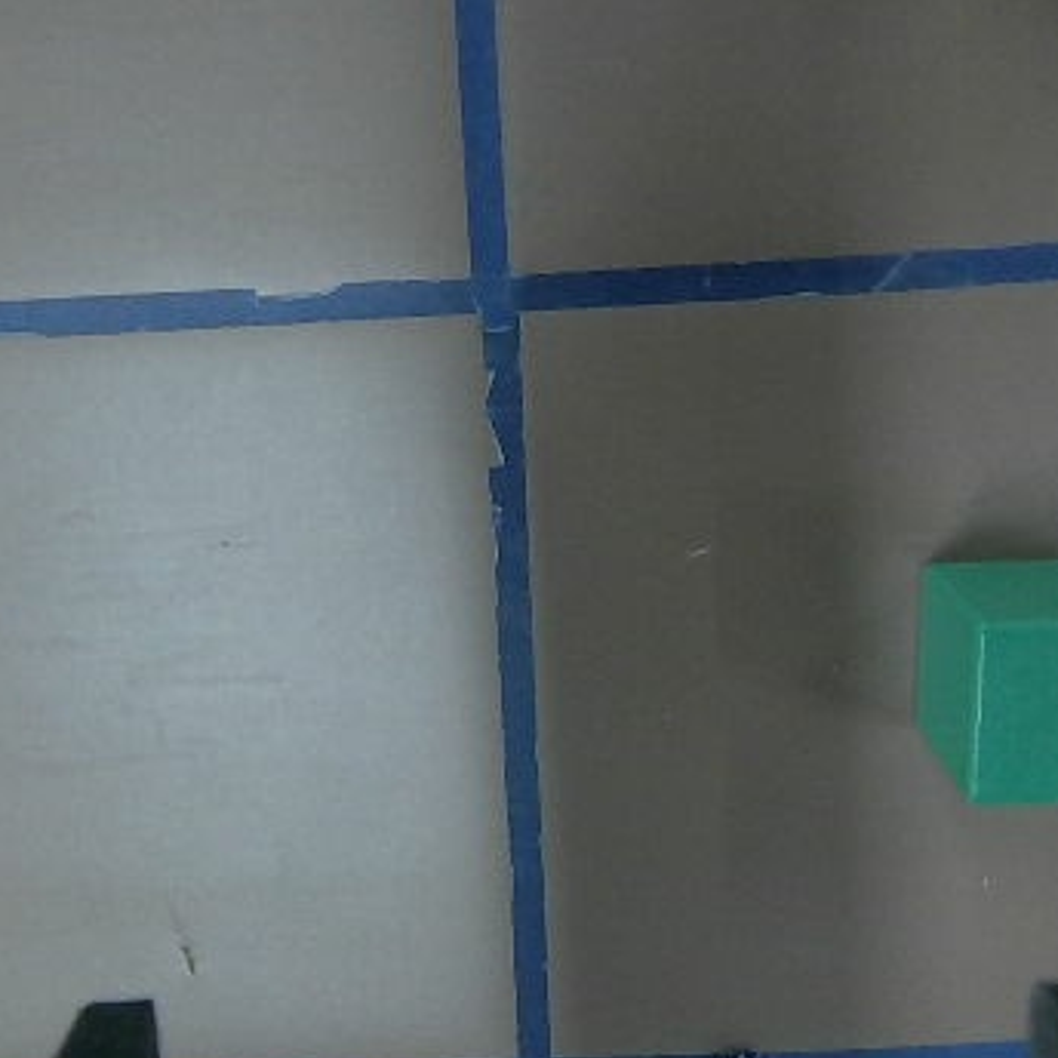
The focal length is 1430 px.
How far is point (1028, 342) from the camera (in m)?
0.38
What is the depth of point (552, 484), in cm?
38.8
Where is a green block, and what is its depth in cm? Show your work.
Location: (1041, 659)
Edges: (1047, 561), (1047, 801)
Apparent span = 801 - 561 = 240 px
Actual span ~ 6.4 cm
Depth = focal length * actual span / apparent span = 1430 * 6.4 / 240 = 38.1 cm
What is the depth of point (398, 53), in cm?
35.9
